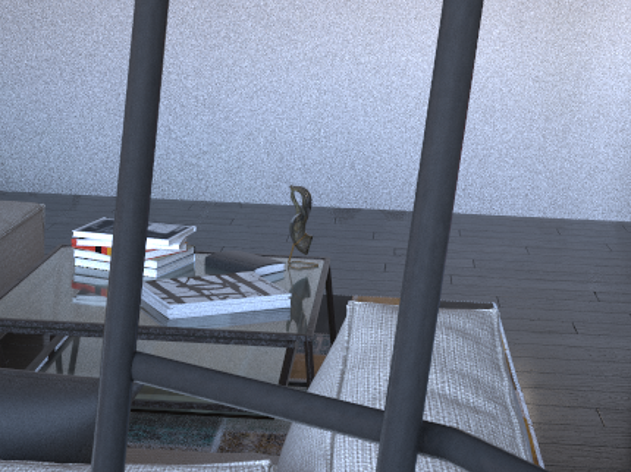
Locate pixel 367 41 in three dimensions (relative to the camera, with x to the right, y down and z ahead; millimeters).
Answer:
(254, -949, 6307)

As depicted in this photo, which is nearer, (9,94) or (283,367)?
(283,367)

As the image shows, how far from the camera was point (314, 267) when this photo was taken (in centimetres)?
349

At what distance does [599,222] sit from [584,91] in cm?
65

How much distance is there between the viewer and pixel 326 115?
21.0ft

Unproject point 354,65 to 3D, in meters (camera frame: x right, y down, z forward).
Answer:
(0.19, -0.84, 6.34)

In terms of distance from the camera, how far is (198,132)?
6458 mm

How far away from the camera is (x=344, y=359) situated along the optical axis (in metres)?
1.98

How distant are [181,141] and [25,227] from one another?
2.23m

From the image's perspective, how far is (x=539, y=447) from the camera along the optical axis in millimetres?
3371

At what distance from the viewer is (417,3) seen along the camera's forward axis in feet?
20.5

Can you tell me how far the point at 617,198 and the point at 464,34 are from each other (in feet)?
20.3

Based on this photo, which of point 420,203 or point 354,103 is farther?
point 354,103

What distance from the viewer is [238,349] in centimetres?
346

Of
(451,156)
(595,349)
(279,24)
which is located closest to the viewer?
(451,156)

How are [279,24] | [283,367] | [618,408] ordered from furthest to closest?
[279,24]
[618,408]
[283,367]

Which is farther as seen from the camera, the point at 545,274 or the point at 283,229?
the point at 283,229

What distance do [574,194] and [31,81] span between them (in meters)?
2.75

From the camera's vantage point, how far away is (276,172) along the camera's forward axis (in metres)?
6.47

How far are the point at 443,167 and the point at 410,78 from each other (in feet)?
19.7

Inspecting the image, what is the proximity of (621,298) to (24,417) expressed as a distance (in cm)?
365

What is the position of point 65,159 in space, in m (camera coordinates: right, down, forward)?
(-1.25, -0.39, 6.53)

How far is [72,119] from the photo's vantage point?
6484 millimetres
